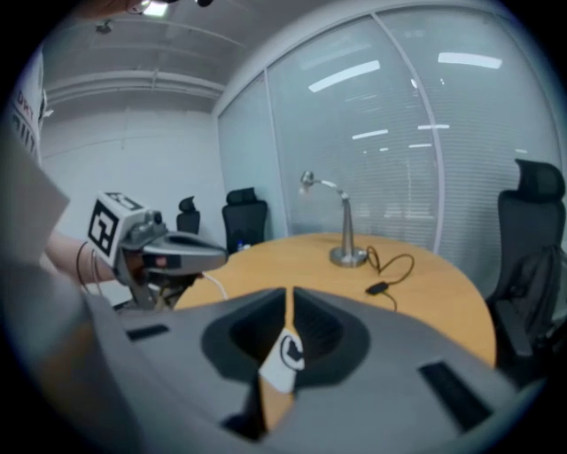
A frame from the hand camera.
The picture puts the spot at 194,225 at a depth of 1268 mm.
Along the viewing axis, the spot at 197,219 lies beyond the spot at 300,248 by 573 mm.
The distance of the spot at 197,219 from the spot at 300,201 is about 1098 mm.
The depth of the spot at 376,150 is 617 mm.
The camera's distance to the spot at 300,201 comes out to 1050 mm.
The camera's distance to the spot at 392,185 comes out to 615 mm.
